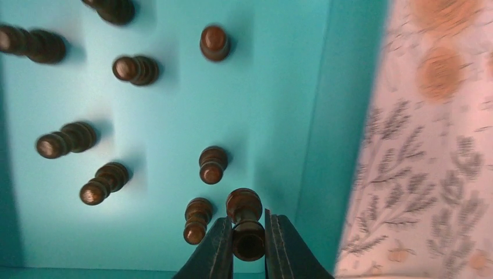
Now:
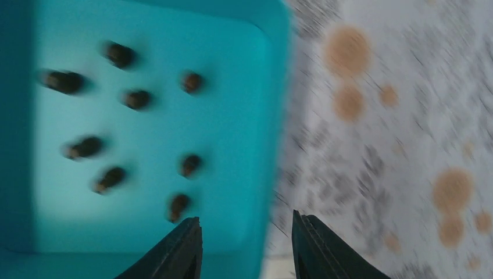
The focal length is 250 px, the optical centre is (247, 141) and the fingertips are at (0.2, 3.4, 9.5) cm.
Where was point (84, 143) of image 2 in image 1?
[69, 133]
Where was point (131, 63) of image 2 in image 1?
[126, 14]
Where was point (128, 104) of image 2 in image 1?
[125, 77]
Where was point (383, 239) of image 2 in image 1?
[468, 258]
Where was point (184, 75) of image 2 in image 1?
[201, 31]
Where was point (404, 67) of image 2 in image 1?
out of view
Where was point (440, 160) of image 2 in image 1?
out of view
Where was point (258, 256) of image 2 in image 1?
out of view
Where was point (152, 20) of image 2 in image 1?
out of view
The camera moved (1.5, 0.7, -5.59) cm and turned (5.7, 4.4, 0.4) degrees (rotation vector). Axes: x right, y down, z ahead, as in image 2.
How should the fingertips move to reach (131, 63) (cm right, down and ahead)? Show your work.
In image 1: (126, 14)
Lens distortion: small
Corrected for the turn = (126, 14) rotated by (-5.7, -4.4, -0.4) degrees = (107, 40)
Shift in x = 107 − 131 = -24 px
Pixels from centre = 107 − 247 = -140 px
Depth = (focal length × move right − pixels from centre × move ahead) ÷ shift = (250 × 1.5 − (-140) × (-5.59)) ÷ (-24) = (375 − 782.6) ÷ (-24) = -407.6 ÷ (-24) = 17.0 cm
Right of the camera = (x − centre x) × depth ÷ focal length = (131 − 247) × 17.0 ÷ 250 = -7.9 cm
Down from the camera = (y − centre y) × depth ÷ focal length = (63 − 141) × 17.0 ÷ 250 = -5.3 cm
From the fingertips = (right, down, depth) − fingertips = (-7.9, -5.3, 17.0) − (0.2, 3.4, 9.5) = (-8.1, -8.7, 7.5) cm
Between the fingers? no
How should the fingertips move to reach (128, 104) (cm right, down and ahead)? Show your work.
In image 1: (125, 77)
Lens distortion: small
Corrected for the turn = (125, 77) rotated by (-5.7, -4.4, -0.4) degrees = (103, 102)
Shift in x = 103 − 128 = -25 px
Pixels from centre = 103 − 247 = -144 px
Depth = (focal length × move right − pixels from centre × move ahead) ÷ shift = (250 × 1.5 − (-144) × (-5.59)) ÷ (-25) = (375 − 804.96) ÷ (-25) = -429.96 ÷ (-25) = 17.2 cm
Right of the camera = (x − centre x) × depth ÷ focal length = (128 − 247) × 17.2 ÷ 250 = -8.2 cm
Down from the camera = (y − centre y) × depth ÷ focal length = (104 − 141) × 17.2 ÷ 250 = -2.5 cm
From the fingertips = (right, down, depth) − fingertips = (-8.2, -2.5, 17.2) − (0.2, 3.4, 9.5) = (-8.4, -5.9, 7.7) cm
Between the fingers? no
